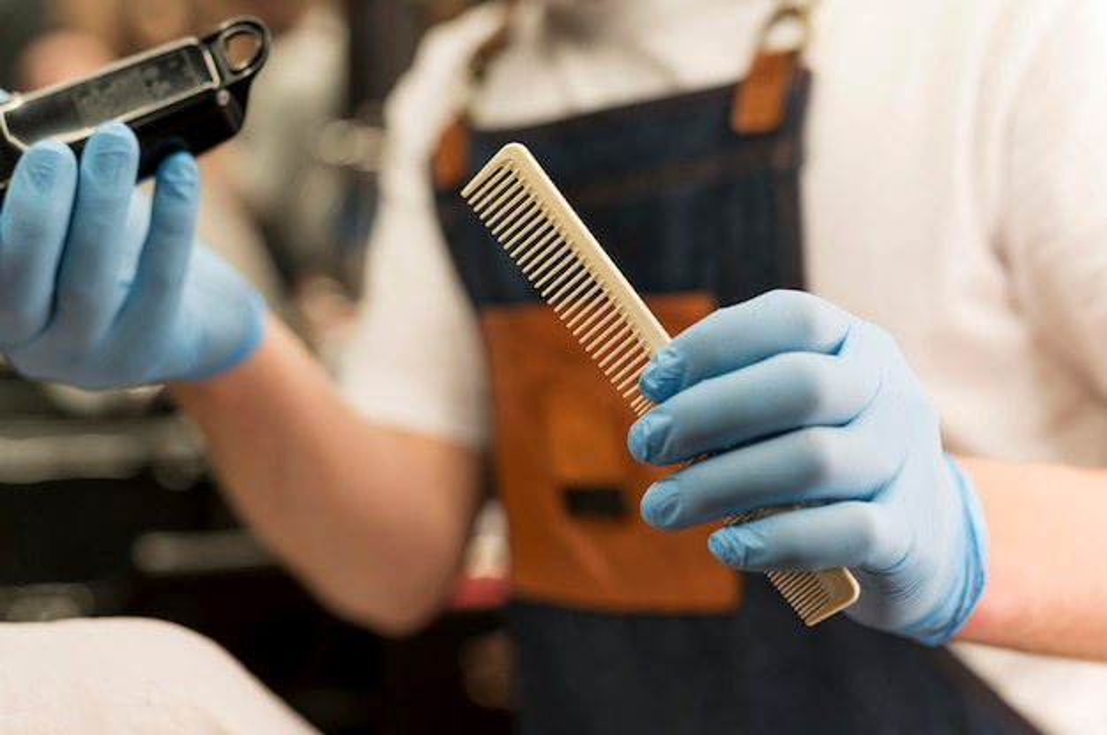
How wide does the hand have to open to take the cream colored comb? 25 millimetres
How much is the width of the blue latex glove near (816,458)? 88 millimetres
What distance separates the brown leather apron panel near (584,474) from the blue latex glove near (816,458)? 299 millimetres
